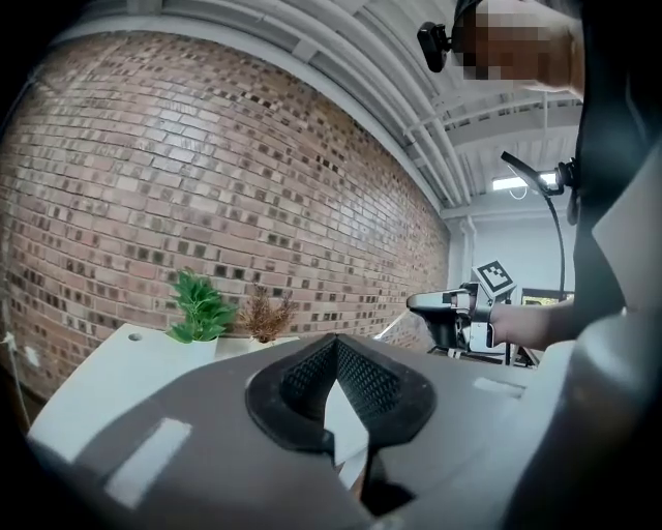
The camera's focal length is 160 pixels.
Input: Could you check which is nearer to the camera, the point at (221, 316) or the point at (194, 333)? Reply in plain English.
Output: Of the point at (221, 316) and the point at (194, 333), nearest the camera position is the point at (194, 333).
Input: Camera distance of the point at (459, 248) in millimeters? Reply in plain English.
Output: The camera is separated from the point at (459, 248) by 2654 millimetres.
Input: which is nearer, the point at (438, 221) or the point at (294, 213)
Reply in plain English.
Output: In this photo, of the point at (438, 221) and the point at (294, 213), the one closer to the camera is the point at (294, 213).
Input: Camera-to-point at (281, 256) range in millimeters? Reply in plain English.
Output: The distance between the lens and the point at (281, 256) is 720 millimetres.
Input: How far into the scene is the point at (245, 148), counting from the camera in millimeters? Reply in plain English.
Output: From where the picture was taken, the point at (245, 148) is about 573 millimetres away.
Input: Distance of the point at (459, 248) relative to the point at (294, 213) in millimeters? Reply in plain English.
Output: Going straight from the point at (294, 213) to the point at (459, 248) covers 3356 millimetres.
